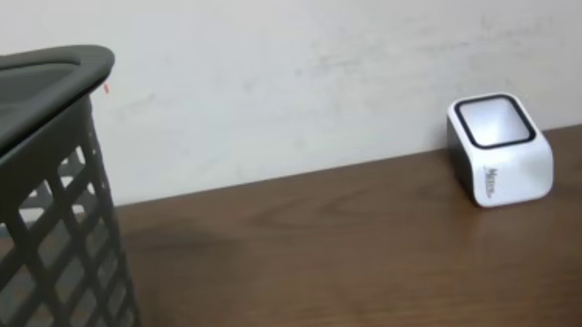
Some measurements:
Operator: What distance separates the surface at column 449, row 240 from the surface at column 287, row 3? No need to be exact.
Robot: 13 inches
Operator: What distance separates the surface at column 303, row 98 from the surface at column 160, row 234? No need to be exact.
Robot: 10 inches
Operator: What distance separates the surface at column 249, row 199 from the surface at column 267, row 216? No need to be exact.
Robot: 2 inches
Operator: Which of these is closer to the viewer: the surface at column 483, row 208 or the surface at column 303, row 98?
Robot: The surface at column 483, row 208
